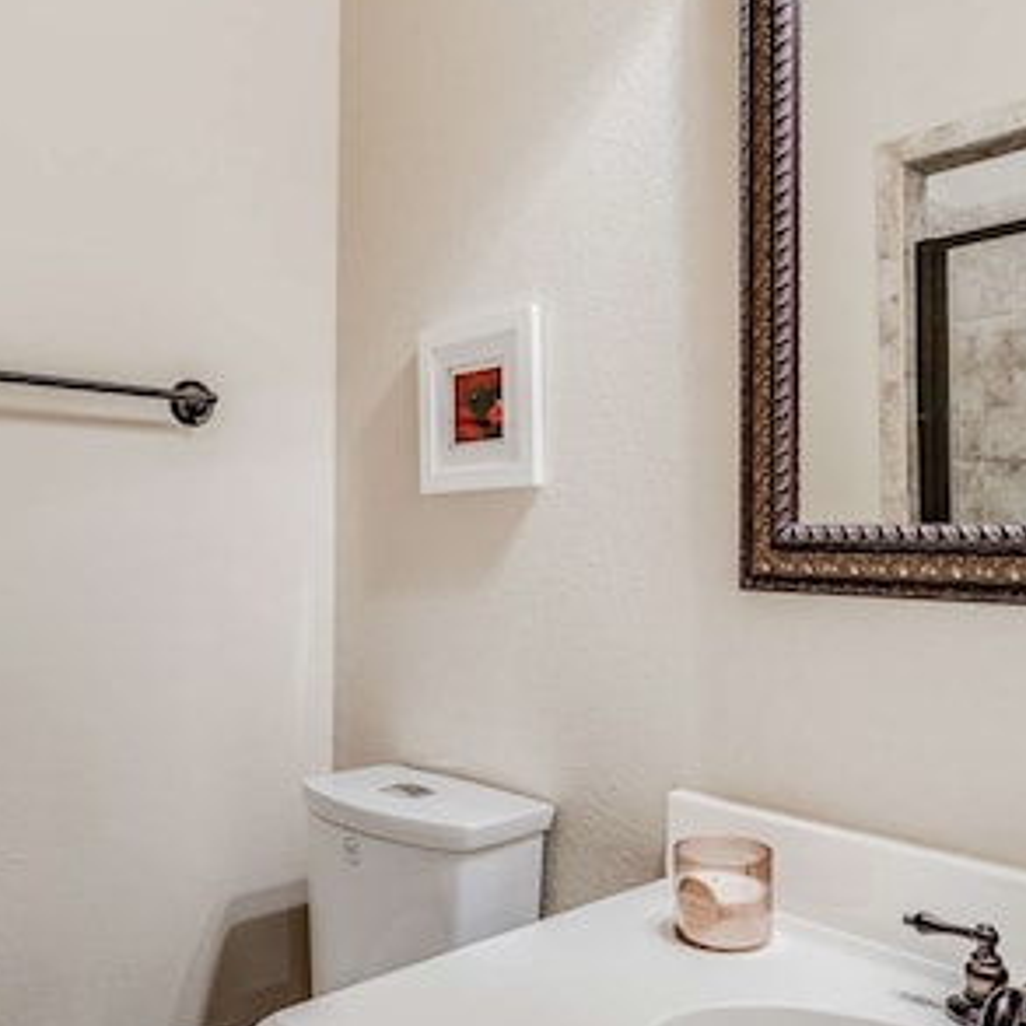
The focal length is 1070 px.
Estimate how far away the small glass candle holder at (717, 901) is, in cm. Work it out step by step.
Opposite edges: (721, 835), (721, 953)
Actual size ≈ 10.9 cm
Apparent size = 953 - 835 = 118 px
Depth = focal length · actual size / apparent size = 1070 · 10.9 / 118 = 98.8 cm
